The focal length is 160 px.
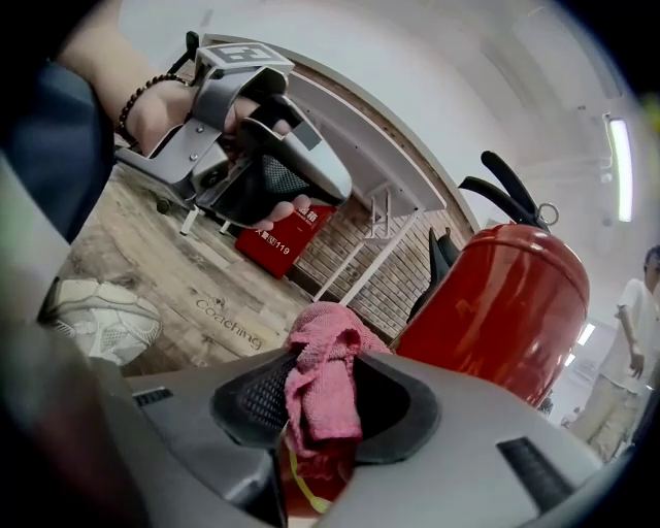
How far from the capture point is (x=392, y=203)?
0.718 metres

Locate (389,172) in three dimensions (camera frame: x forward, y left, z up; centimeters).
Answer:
(54.4, -25.2, 39.3)

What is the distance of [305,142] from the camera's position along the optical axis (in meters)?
0.094

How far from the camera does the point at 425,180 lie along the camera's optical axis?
1.527 ft

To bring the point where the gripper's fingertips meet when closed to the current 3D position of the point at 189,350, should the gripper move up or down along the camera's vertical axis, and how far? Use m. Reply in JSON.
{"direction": "down", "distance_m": 0.097}

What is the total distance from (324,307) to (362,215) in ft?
3.442

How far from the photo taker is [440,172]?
1.002 meters

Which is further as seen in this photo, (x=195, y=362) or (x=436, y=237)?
(x=436, y=237)

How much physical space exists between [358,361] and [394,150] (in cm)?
63.2

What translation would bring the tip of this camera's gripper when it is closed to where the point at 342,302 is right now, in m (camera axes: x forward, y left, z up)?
(0.535, -0.075, -0.082)

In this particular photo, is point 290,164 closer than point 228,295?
Yes

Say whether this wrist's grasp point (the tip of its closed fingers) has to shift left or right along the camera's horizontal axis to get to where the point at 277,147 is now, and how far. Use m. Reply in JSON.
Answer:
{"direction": "left", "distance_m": 0.028}

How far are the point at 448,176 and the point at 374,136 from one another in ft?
3.388

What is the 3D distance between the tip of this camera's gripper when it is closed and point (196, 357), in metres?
0.283

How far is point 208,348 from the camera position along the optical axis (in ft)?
0.841

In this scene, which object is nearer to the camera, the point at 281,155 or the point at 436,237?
the point at 281,155

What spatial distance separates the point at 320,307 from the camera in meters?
0.115

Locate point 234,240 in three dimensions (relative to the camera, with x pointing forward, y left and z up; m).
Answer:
(0.895, 0.580, 0.187)

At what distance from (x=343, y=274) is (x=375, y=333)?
616mm

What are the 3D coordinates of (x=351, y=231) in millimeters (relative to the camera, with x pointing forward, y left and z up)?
(1059, -170, 270)

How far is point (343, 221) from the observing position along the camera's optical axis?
103.7cm

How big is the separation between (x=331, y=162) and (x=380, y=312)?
4.192ft

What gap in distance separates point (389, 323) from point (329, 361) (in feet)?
4.430

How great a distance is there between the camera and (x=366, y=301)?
3.897 ft

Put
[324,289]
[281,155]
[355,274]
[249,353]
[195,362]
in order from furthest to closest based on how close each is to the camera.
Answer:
[355,274] → [324,289] → [249,353] → [195,362] → [281,155]

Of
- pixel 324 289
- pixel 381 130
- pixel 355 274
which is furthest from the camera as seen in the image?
pixel 355 274

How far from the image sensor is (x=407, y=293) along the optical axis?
1.230m
